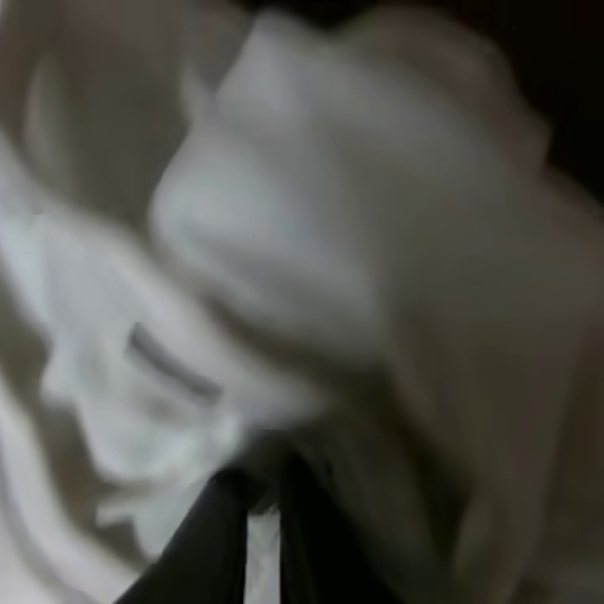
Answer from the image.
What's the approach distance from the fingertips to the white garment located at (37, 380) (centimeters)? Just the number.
1.2
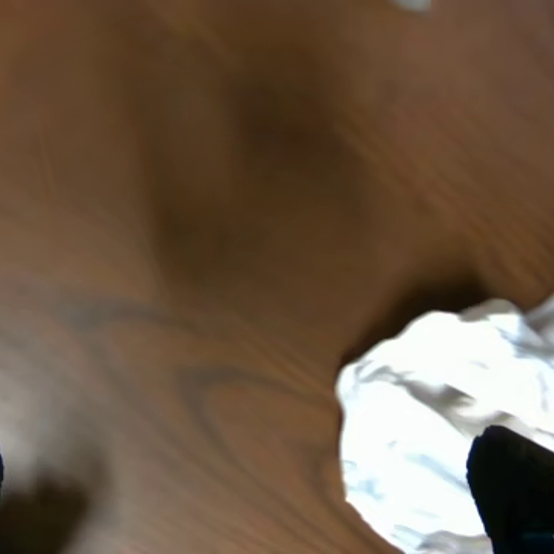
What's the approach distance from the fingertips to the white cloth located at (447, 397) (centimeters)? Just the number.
21.4
